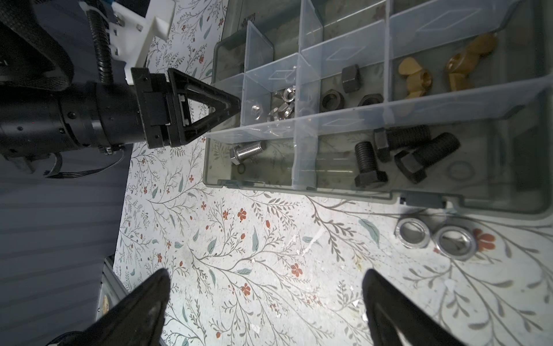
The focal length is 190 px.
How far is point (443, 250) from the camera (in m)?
0.149
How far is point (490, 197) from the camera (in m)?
0.144
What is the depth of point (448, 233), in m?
0.152
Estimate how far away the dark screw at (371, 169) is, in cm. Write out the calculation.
True size ≈ 3.9 cm
Opposite edges: (371, 144), (371, 187)
Size in pixels = 187 - 144 = 43 px
Depth = focal length × true size / size in pixels = 190 × 3.9 / 43 = 17.2 cm
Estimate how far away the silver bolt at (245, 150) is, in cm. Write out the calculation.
True size ≈ 5.3 cm
Opposite edges: (230, 158), (264, 141)
Size in pixels = √((264 - 230)² + (158 - 141)²) = 38 px
Depth = focal length × true size / size in pixels = 190 × 5.3 / 38 = 26.5 cm
